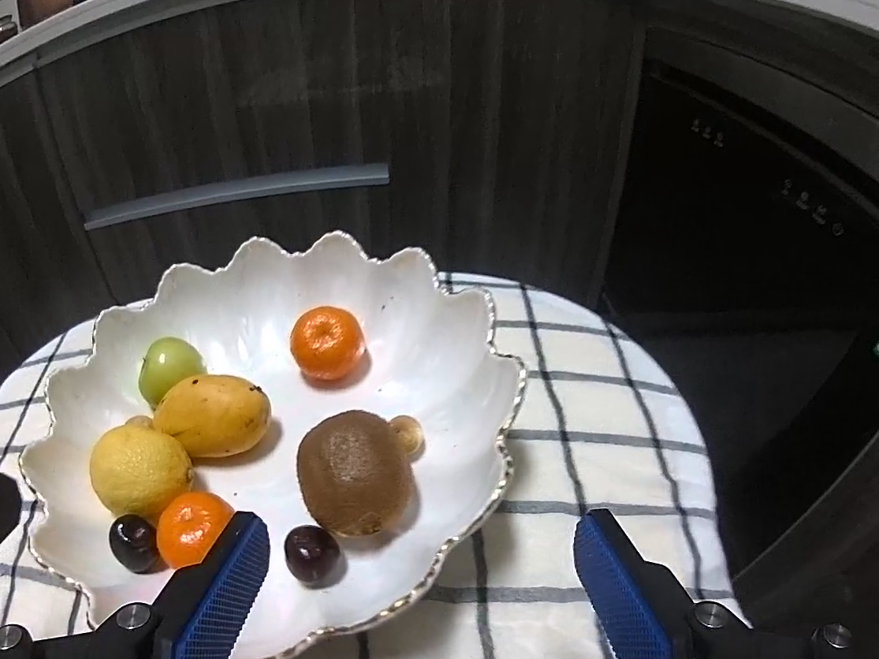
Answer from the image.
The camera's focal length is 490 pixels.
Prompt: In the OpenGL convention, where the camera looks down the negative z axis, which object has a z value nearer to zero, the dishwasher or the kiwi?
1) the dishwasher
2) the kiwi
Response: 2

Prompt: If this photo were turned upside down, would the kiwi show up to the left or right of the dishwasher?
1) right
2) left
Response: 1

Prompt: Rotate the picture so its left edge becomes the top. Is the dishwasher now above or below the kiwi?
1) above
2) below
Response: 2

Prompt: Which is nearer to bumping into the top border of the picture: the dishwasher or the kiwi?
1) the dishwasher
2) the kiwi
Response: 1

